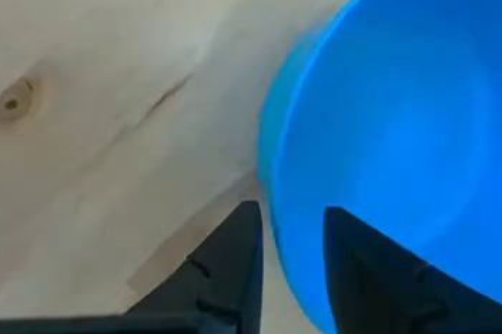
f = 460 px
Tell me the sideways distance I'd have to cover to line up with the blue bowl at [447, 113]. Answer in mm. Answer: That's 59 millimeters to the right.
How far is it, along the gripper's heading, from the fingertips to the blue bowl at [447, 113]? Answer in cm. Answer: About 6.5 centimeters.
